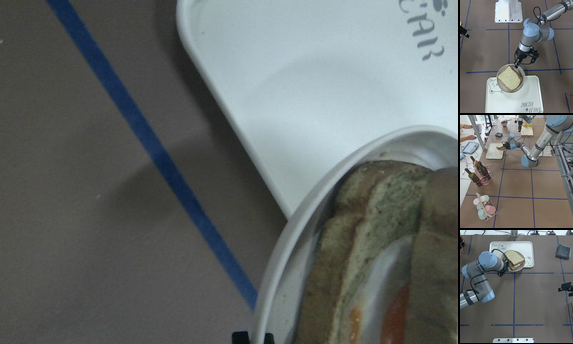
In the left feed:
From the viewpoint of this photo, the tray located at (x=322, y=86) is 0.227 m away.
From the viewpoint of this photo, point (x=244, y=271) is 0.213 m away.
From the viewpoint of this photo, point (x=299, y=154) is 0.219 m away.
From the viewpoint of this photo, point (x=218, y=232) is 0.205 m away.
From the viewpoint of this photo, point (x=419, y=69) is 0.260 m away.
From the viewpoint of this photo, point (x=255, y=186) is 0.213 m away.
